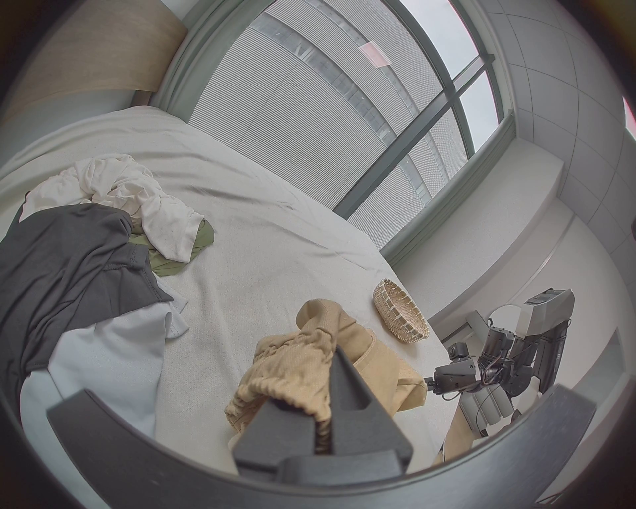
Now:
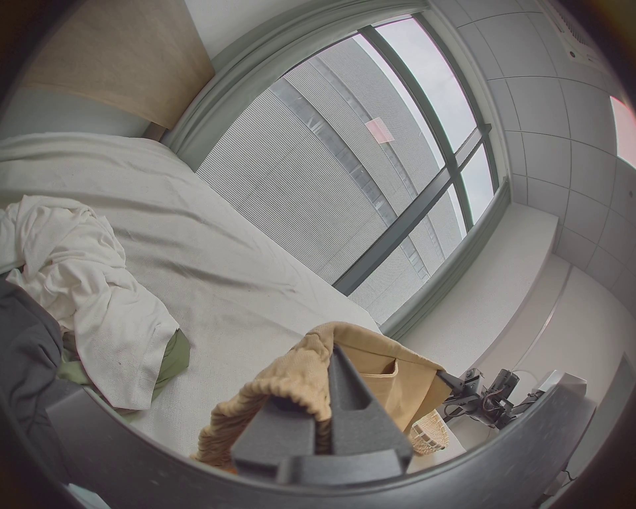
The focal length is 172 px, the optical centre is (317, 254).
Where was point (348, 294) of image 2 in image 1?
[349, 216]
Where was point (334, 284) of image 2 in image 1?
[334, 209]
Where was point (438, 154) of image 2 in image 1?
[437, 78]
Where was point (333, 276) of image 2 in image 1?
[332, 200]
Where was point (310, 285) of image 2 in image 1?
[308, 205]
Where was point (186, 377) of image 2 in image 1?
[213, 248]
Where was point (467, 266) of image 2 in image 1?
[470, 195]
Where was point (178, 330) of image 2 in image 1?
[204, 220]
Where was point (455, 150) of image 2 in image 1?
[454, 76]
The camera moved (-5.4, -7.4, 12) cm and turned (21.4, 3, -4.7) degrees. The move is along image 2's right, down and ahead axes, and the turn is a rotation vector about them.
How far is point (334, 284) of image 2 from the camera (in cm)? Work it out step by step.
Same point in image 1: (334, 209)
Lens distortion: small
With the camera's turn undone = (334, 209) rotated by (-21.4, -3, 4.7) degrees = (325, 275)
Disparity in x = 325 - 334 = -9 px, too small to triangulate
Estimated depth ~ 144.8 cm
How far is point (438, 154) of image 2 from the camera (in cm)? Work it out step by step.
Same point in image 1: (437, 78)
Lens distortion: too large to triangulate
Estimated depth ~ 127.2 cm
